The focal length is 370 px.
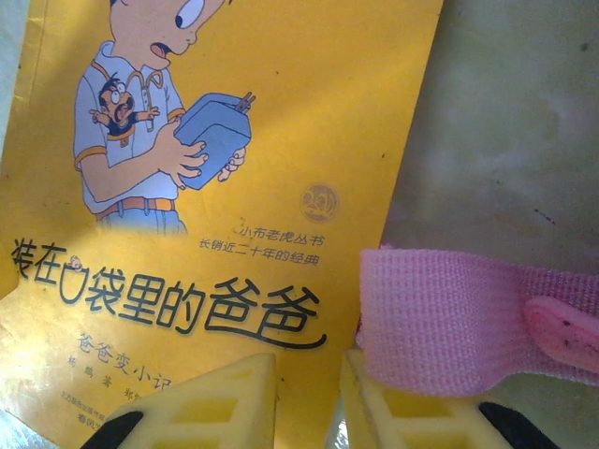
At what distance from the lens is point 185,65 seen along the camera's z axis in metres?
0.106

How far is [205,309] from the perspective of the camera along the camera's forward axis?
103 millimetres

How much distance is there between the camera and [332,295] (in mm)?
90

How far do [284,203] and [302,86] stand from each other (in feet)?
0.098

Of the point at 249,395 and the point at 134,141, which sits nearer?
the point at 249,395

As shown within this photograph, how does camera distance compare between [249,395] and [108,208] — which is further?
[108,208]

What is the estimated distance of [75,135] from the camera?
0.402 ft

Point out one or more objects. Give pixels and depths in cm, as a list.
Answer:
- pink strap (449, 323): 6.5 cm

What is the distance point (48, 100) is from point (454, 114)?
0.134 meters

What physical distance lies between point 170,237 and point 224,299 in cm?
2.6

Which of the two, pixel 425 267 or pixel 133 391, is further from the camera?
pixel 133 391

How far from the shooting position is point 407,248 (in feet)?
0.320

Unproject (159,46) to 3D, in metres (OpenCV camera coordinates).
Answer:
(-0.043, -0.054, 0.110)

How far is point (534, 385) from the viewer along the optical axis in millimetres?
87

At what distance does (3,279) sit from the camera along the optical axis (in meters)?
0.132

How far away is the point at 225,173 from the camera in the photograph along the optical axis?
0.101m

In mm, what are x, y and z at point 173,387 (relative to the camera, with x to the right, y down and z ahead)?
(-26, 32, 72)
